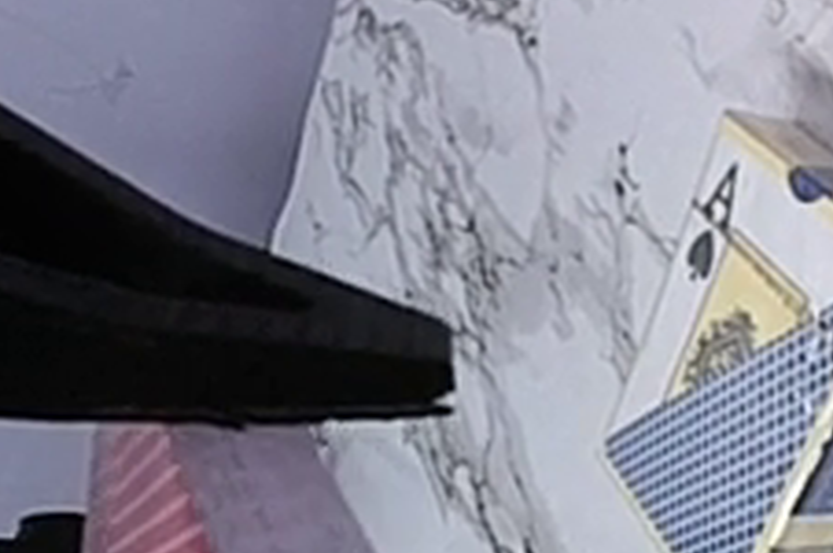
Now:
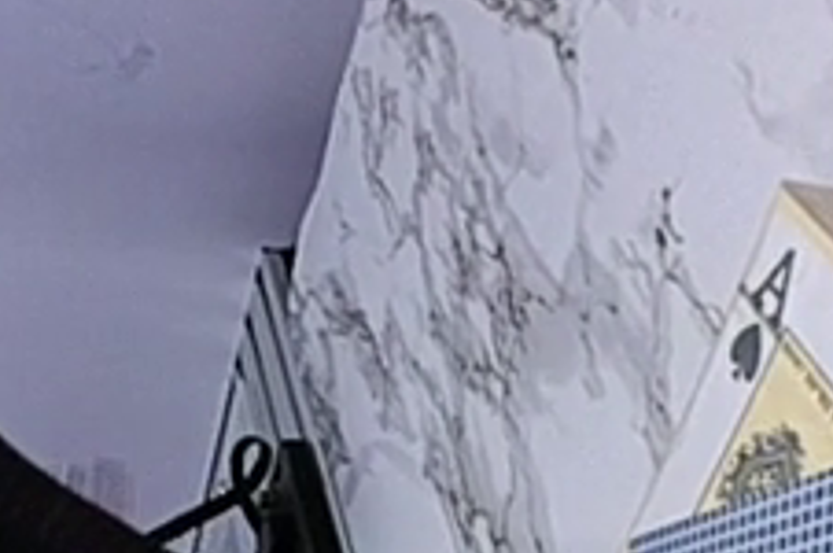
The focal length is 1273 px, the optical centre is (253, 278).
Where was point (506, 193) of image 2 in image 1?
[476, 172]
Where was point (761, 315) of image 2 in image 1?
[712, 222]
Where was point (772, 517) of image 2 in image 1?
[731, 388]
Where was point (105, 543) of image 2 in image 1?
[259, 266]
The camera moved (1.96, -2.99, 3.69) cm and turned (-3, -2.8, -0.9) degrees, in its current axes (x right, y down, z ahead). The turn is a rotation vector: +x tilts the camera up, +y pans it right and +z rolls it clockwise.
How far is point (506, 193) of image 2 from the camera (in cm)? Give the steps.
Match in image 1: (476, 172)
Lens distortion: small
Corrected for the turn = (476, 172) rotated by (3, 2.8, 0.9) degrees = (544, 107)
Parallax in y = 107 - 193 = -86 px
Pixels from centre = 107 - 278 = -171 px
Depth = (focal length * move down - pixels from centre * move ahead) / parallax = (1273 * (-2.99) - (-171) * 3.69) / (-86) = (-3806.27 - (-630.99)) / (-86) = -3175.28 / (-86) = 36.9 cm
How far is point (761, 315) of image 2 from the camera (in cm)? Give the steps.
Match in image 1: (712, 222)
Lens distortion: too large to triangulate
Estimated depth ~ 21.2 cm
